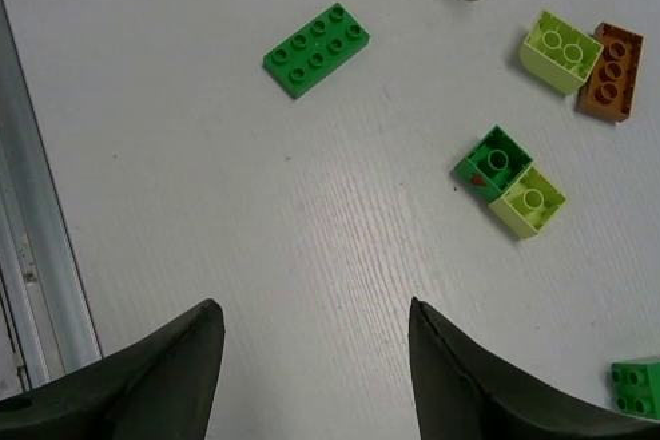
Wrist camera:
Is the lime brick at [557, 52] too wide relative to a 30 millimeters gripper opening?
yep

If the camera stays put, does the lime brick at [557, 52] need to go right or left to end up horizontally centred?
left

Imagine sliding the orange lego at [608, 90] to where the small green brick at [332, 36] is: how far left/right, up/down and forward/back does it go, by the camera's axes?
189 millimeters to the left / 27 millimeters up / 22 millimeters back

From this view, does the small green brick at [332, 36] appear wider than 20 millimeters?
yep

